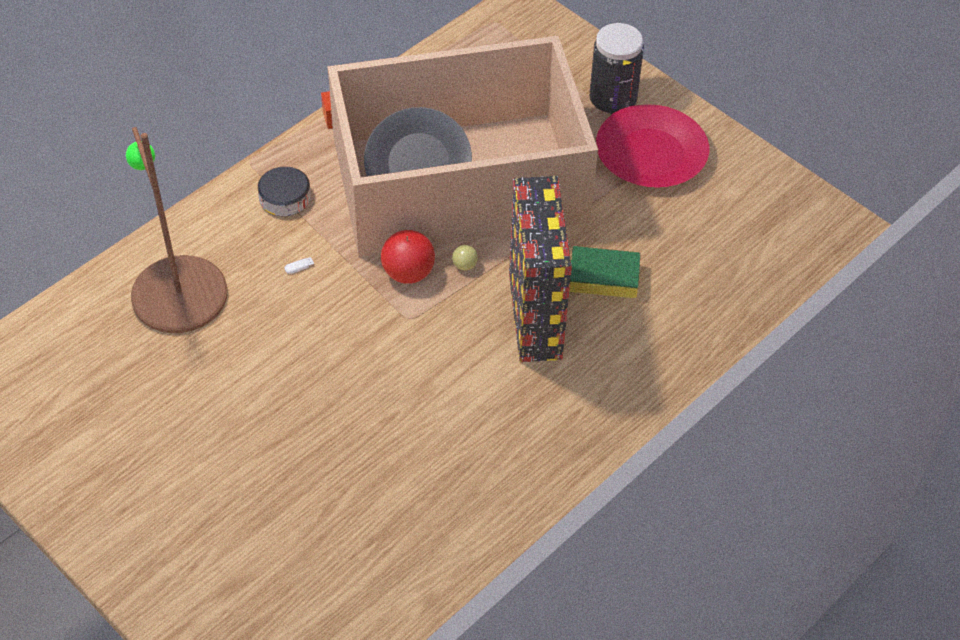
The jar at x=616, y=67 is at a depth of two hundred sixty-one centimetres.
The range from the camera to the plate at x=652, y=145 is two hundred sixty-six centimetres.
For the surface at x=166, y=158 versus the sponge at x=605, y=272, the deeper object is the surface at x=166, y=158.
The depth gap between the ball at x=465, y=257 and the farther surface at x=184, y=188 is one hundred nineteen centimetres.
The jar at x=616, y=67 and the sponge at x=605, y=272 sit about thirty-eight centimetres from each other.
